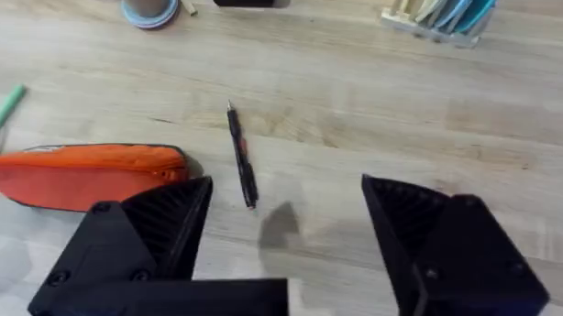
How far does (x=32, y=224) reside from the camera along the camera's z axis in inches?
16.79

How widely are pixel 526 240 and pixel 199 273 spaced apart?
37.8 centimetres

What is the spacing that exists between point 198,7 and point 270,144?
9.22 inches

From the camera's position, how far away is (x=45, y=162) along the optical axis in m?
0.354

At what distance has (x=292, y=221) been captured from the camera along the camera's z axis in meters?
0.404

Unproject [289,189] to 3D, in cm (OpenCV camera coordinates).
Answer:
(1.0, 3.8, 41.3)

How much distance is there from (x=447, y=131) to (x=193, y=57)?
34.8cm

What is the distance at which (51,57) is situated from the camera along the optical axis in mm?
484

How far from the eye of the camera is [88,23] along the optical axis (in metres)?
0.493

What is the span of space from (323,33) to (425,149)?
0.207 m

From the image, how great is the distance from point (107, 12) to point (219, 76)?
206mm

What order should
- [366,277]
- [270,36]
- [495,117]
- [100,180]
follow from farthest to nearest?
[270,36]
[495,117]
[366,277]
[100,180]

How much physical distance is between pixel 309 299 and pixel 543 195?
0.297 m

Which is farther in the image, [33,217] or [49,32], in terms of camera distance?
[49,32]

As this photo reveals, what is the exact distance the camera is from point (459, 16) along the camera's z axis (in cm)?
38.8

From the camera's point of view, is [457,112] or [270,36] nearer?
[457,112]

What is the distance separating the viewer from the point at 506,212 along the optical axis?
1.274ft

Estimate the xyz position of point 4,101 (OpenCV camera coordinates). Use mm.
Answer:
(-390, -80, 472)

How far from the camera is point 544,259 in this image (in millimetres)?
373

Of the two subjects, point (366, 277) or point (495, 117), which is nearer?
point (366, 277)

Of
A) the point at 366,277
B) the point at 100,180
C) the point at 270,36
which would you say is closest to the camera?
the point at 100,180

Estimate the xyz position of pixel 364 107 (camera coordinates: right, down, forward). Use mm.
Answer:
(107, -65, 431)

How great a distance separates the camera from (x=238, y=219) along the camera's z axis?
16.13 inches
